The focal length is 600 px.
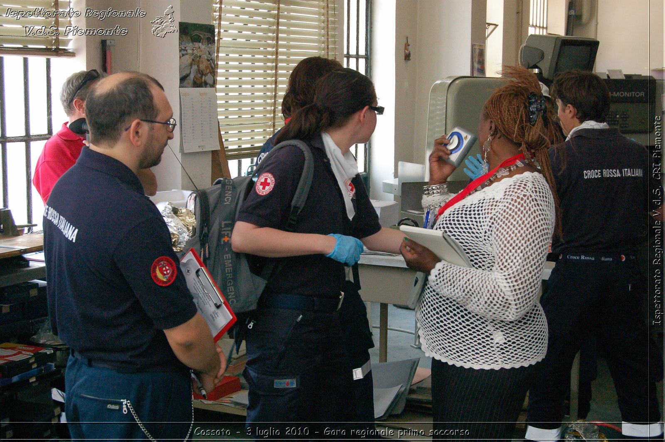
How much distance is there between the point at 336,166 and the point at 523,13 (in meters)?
8.10

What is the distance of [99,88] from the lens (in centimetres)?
141

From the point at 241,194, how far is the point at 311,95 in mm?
733

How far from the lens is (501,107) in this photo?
174 cm

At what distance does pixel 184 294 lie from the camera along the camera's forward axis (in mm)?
1400

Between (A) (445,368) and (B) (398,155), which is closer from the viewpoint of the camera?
(A) (445,368)

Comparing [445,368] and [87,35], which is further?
[87,35]

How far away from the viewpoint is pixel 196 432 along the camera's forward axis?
3025mm

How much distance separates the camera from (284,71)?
499 cm

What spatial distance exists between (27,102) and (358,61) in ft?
12.0

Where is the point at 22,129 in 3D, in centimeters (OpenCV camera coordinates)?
(-175, -52, 337)

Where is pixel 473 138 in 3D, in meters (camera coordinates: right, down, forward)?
(0.51, -0.30, 2.17)

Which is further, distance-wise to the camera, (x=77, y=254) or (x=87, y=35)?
(x=87, y=35)

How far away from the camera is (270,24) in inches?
189

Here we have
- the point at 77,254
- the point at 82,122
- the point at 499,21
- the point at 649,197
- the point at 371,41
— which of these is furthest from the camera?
the point at 499,21

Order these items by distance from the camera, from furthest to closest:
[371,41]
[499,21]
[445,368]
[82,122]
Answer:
1. [499,21]
2. [371,41]
3. [82,122]
4. [445,368]

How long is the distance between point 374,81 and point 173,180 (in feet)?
10.6

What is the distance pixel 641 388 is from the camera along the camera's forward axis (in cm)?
283

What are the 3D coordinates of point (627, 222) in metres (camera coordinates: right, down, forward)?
(1.39, 0.01, 2.80)

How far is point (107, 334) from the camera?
138cm

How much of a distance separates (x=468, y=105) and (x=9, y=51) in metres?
2.39

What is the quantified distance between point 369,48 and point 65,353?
4503mm

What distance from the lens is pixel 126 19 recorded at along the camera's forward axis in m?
3.63
